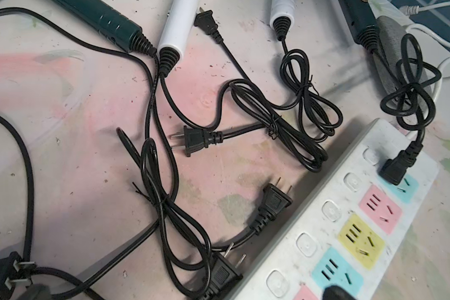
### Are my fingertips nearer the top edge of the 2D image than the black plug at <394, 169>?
no

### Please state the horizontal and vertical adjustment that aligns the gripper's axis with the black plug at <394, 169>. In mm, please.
201 mm to the right and 71 mm down

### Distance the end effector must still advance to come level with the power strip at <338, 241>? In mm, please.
about 110 mm

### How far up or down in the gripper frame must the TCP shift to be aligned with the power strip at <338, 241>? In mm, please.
102 mm down

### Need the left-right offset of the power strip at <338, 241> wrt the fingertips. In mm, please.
128 mm to the right

